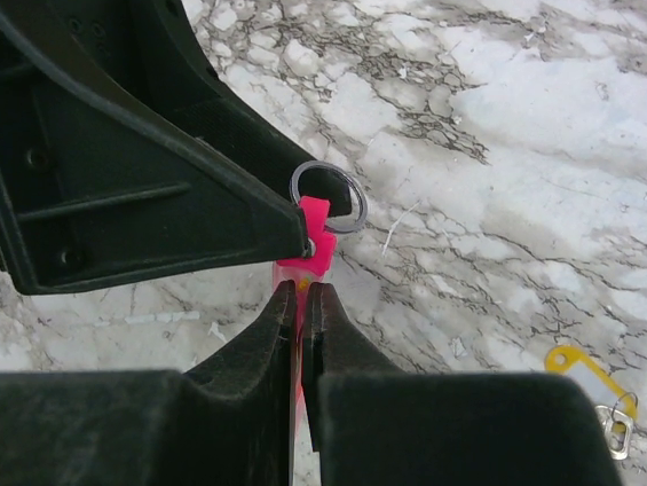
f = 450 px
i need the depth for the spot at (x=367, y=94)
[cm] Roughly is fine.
32 centimetres

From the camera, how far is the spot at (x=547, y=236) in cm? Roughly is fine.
26 centimetres

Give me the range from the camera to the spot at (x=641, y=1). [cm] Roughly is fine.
28 centimetres

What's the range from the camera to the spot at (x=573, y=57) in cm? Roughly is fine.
29 centimetres

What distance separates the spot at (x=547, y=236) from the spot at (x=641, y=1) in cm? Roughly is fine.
17 centimetres

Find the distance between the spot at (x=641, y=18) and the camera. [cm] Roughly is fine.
28 centimetres

